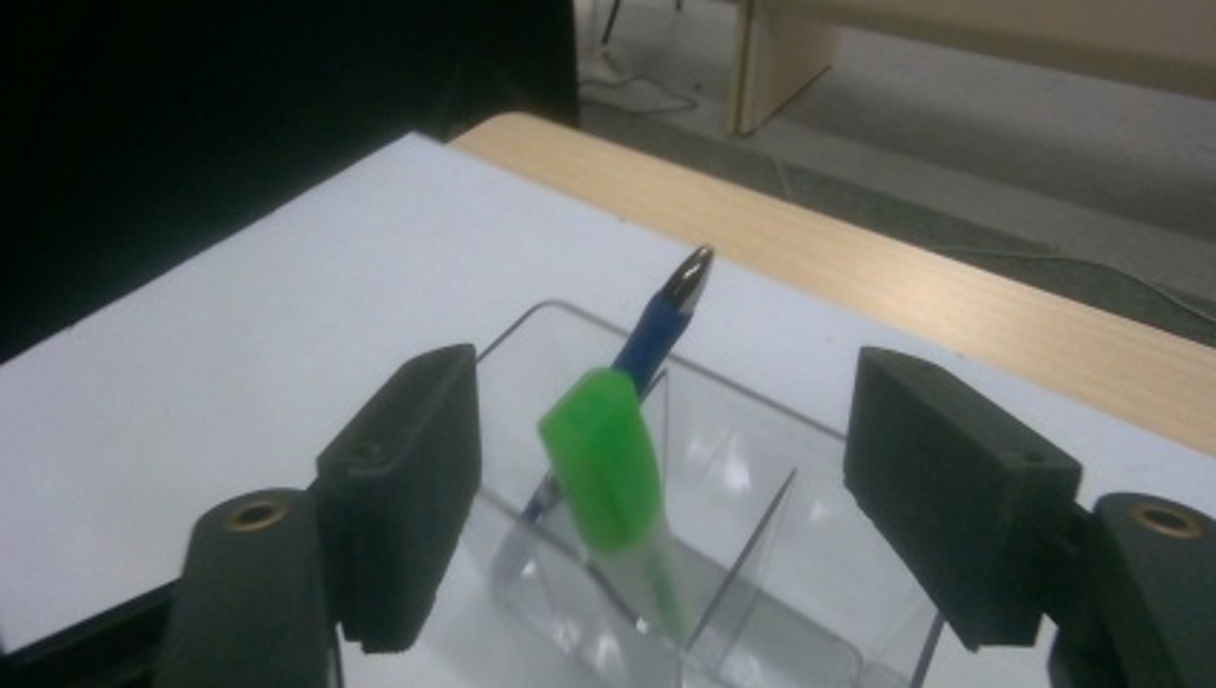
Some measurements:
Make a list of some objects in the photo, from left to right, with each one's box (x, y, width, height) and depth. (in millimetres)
- clear plastic organizer: [465, 304, 470, 384], 207 mm
- blue pen: [493, 247, 221, 332], 154 mm
- green marker: [539, 367, 152, 275], 136 mm

